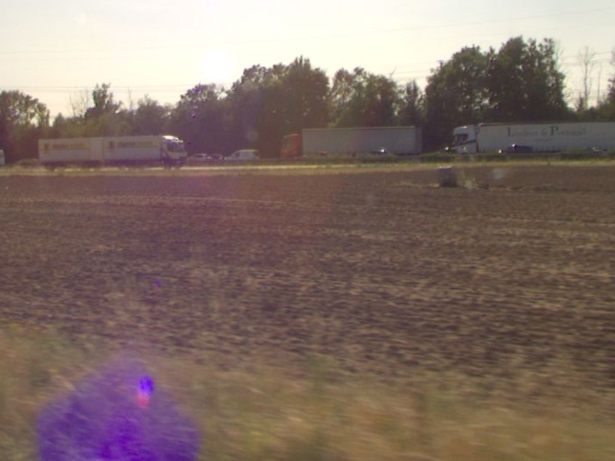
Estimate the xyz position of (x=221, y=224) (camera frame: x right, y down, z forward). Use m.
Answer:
(-2.05, -0.15, 21.13)

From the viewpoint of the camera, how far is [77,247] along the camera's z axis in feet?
54.8

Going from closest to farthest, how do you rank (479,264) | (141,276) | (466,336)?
(466,336), (141,276), (479,264)

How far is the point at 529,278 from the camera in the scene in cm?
1325

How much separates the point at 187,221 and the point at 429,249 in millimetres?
7456

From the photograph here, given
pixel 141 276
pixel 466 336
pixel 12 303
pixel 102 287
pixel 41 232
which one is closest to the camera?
pixel 466 336

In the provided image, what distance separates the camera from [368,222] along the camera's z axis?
21.2 meters

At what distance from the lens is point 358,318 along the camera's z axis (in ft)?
33.8

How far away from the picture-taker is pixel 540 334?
963cm

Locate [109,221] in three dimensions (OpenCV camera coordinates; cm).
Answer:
(-490, -19, 2190)

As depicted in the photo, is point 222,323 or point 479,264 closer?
point 222,323

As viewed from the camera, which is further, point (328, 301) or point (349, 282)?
point (349, 282)

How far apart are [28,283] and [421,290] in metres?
5.45

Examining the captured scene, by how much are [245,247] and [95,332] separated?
7330 millimetres

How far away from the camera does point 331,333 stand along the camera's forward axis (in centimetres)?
952

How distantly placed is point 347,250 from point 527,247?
10.8 ft

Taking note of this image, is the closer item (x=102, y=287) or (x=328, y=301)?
(x=328, y=301)

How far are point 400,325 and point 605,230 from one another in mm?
12400

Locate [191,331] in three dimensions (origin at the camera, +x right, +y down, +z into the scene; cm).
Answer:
(-122, 100, 934)

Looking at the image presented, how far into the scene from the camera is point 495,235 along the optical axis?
61.9 feet

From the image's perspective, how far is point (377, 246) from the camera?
16.7 meters

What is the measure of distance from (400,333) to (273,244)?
755 centimetres

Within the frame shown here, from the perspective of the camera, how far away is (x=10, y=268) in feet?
46.4
